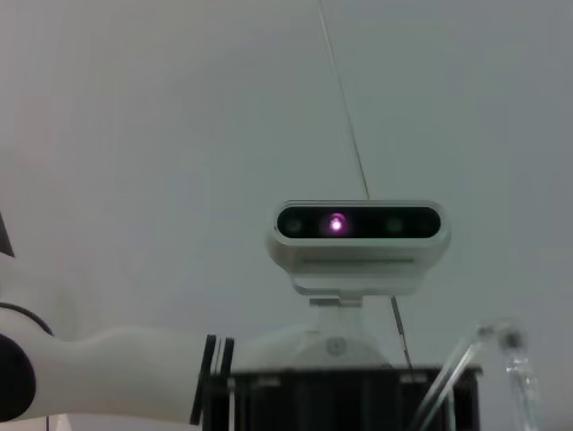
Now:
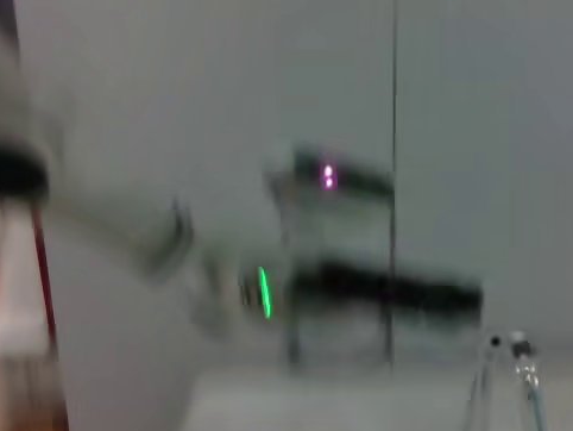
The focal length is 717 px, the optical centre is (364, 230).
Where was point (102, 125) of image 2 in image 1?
[100, 279]
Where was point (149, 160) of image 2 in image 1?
[150, 301]
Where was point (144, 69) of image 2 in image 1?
[129, 217]
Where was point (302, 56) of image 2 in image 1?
[274, 168]
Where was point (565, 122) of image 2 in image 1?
[543, 168]
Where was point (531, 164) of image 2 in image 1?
[522, 217]
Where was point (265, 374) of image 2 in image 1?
out of view
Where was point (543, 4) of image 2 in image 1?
[491, 64]
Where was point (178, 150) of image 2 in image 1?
[177, 285]
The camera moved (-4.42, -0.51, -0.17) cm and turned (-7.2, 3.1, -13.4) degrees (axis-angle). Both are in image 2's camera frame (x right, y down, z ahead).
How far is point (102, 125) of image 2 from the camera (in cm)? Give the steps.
Same point in image 1: (100, 279)
Lens distortion: small
With the camera's turn undone = (100, 279) rotated by (7.2, -3.1, 13.4) degrees = (60, 121)
Shift in x = 60 - 102 = -42 px
Pixels from centre = 60 - 364 = -304 px
Depth = (focal length * move right - pixels from centre * move ahead) / shift = (717 * (-4.42) - (-304) * (-0.17)) / (-42) = (-3169.14 - 51.68) / (-42) = -3220.82 / (-42) = 76.7 cm
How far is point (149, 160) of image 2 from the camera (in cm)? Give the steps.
Same point in image 1: (150, 301)
Lens distortion: small
With the camera's turn undone = (150, 301) rotated by (7.2, -3.1, 13.4) degrees = (107, 155)
Shift in x = 107 - 149 = -42 px
Pixels from centre = 107 - 364 = -257 px
Depth = (focal length * move right - pixels from centre * move ahead) / shift = (717 * (-4.42) - (-257) * (-0.17)) / (-42) = (-3169.14 - 43.69) / (-42) = -3212.83 / (-42) = 76.5 cm
